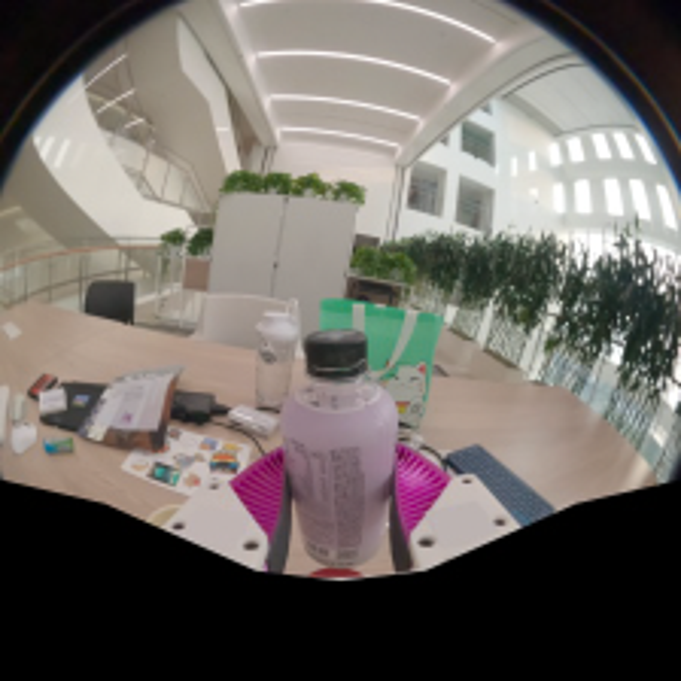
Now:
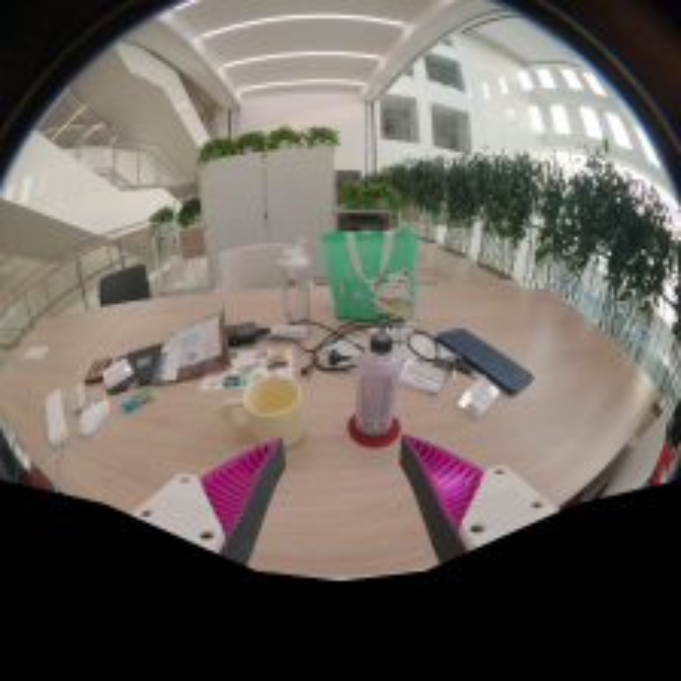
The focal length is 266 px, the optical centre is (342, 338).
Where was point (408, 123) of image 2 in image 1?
[435, 194]
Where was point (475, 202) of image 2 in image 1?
[492, 284]
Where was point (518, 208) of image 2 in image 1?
[536, 293]
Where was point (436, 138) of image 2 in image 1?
[458, 213]
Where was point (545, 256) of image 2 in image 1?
[557, 346]
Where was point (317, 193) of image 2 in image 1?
[332, 252]
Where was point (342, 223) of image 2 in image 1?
[351, 289]
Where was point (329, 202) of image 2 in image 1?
[343, 264]
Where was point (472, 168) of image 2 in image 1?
[494, 247]
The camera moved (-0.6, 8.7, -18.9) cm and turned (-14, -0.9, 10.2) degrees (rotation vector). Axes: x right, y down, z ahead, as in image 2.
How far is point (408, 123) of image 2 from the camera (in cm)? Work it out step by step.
Same point in image 1: (435, 194)
Lens distortion: too large to triangulate
Depth: about 527.2 cm
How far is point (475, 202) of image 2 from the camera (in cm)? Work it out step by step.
Same point in image 1: (492, 284)
Lens distortion: too large to triangulate
Depth: about 276.2 cm
